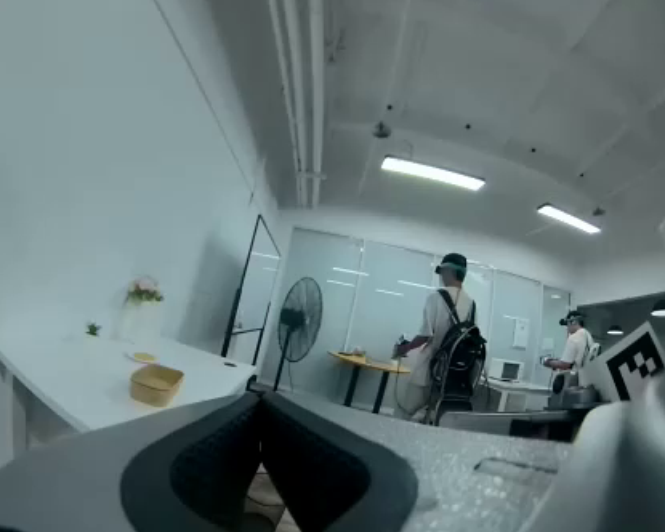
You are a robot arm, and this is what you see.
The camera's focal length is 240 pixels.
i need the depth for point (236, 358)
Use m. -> 2.748 m
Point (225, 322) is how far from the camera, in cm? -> 217.8 cm
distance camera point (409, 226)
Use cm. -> 391.6 cm
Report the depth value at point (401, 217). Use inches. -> 154.9 in
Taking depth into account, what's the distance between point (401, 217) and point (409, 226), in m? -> 0.196 m
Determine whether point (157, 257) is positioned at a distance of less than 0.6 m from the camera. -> no
